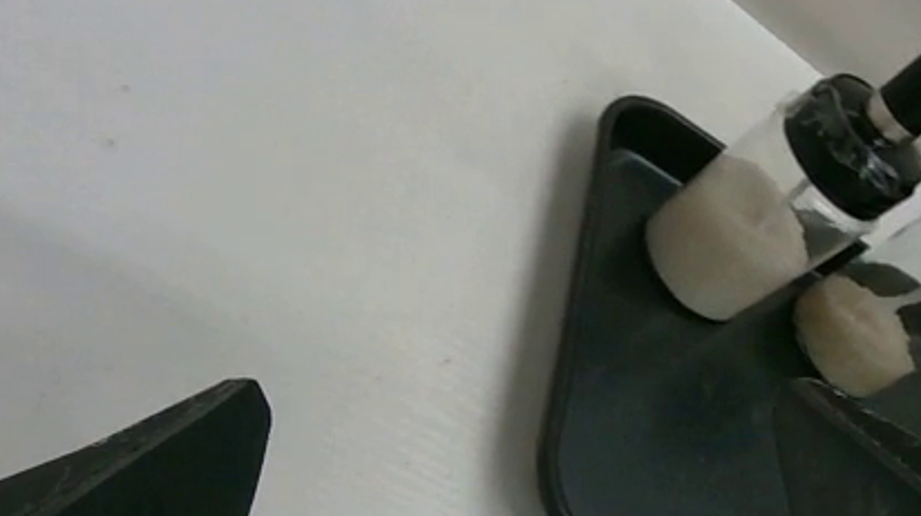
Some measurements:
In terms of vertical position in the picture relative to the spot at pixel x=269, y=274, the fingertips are further down.
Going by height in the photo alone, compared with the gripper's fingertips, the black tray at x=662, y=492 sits lower.
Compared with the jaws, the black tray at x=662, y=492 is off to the right.
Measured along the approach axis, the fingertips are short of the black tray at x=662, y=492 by 7.5 centimetres.
